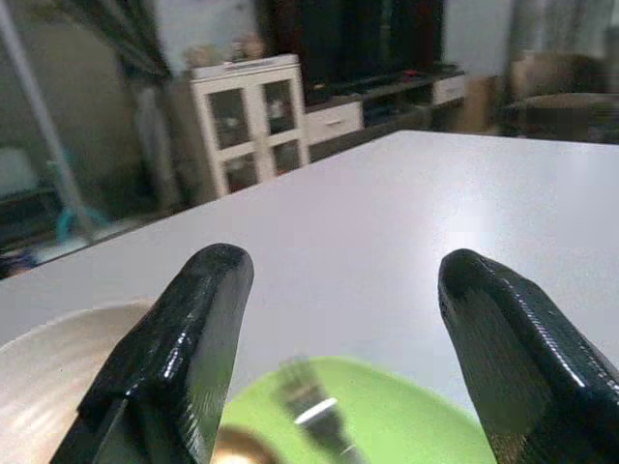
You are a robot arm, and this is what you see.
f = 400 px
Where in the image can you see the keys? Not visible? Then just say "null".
null
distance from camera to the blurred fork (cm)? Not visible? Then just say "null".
25 cm.
